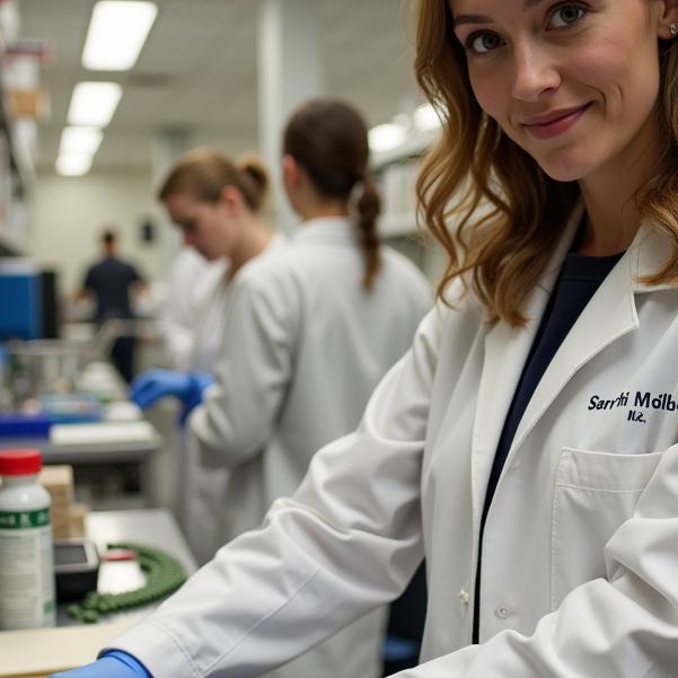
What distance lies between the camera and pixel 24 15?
6720 millimetres

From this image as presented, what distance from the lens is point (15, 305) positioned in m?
4.93

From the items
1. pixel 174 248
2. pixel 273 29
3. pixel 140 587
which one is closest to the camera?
pixel 140 587

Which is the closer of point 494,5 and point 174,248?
point 494,5

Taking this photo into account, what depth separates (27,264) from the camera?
18.1ft

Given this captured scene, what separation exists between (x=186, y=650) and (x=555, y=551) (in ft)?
1.21

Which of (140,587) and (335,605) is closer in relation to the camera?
(335,605)

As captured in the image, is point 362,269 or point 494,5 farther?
point 362,269

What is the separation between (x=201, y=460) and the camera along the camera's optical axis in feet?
8.35

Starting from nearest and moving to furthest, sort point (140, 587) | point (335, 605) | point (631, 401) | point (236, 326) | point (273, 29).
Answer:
1. point (631, 401)
2. point (335, 605)
3. point (140, 587)
4. point (236, 326)
5. point (273, 29)

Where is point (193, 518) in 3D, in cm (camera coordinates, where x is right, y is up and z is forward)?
(-42, -51, 318)

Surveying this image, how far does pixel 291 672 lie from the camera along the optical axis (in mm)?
2260

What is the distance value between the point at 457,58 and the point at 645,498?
0.58 m

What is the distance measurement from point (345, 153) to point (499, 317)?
143 cm

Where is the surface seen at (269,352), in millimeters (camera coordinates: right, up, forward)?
(-152, -30, 2434)

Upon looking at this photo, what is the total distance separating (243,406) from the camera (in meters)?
2.42

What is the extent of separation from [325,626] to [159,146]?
11.0 meters

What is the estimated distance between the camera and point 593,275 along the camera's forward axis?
1.18 m

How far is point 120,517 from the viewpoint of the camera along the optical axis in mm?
2175

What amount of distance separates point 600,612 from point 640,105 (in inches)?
18.9

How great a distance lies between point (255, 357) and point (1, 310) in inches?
110

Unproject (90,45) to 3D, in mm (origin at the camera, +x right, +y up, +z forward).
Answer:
(-1676, 1979, 7642)

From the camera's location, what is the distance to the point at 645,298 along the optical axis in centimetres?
105
